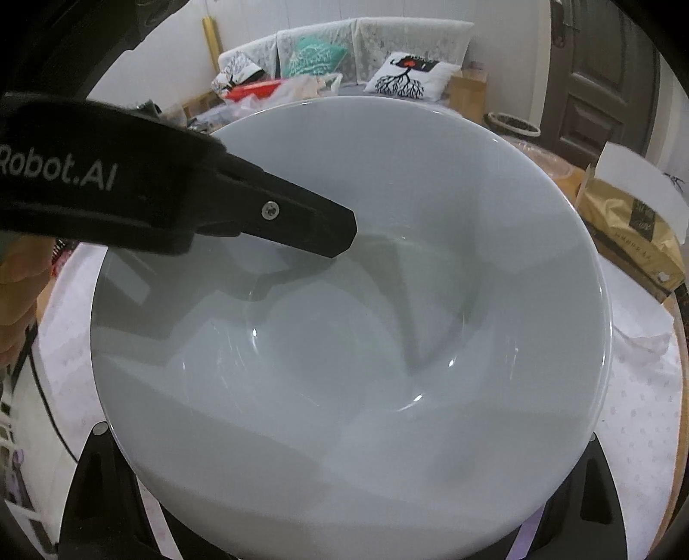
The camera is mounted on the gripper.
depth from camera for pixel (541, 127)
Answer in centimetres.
107.9 centimetres.
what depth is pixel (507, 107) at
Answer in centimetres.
99.4 centimetres.
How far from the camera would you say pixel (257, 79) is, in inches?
51.1 inches.
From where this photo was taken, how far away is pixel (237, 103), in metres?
0.316 metres.
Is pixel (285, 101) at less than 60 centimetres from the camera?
Yes.
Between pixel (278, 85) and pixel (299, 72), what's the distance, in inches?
50.2 inches.
